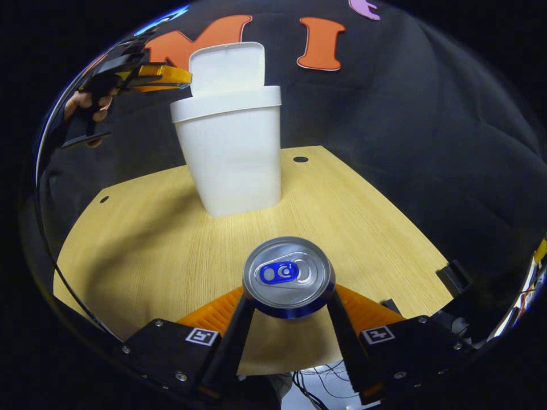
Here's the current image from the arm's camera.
In terms of distance from the camera, does pixel (237, 147) exceed pixel (269, 254)? True or false? True
In terms of distance from the camera, does pixel (337, 253) exceed pixel (226, 232)? True or false? False
In terms of distance from the camera, does pixel (254, 345) exceed pixel (302, 226)? True or false? False
Work out how far the desktop at (160, 250) is from the camera's viewpoint. Measure in centimetres. 30.4cm
what depth is pixel (211, 177) at
Measure in centimetres. 31.8cm
Could you tell me how far apart pixel (226, 232) and the desktop at (160, 250) really are (centimetres)? 14.7cm
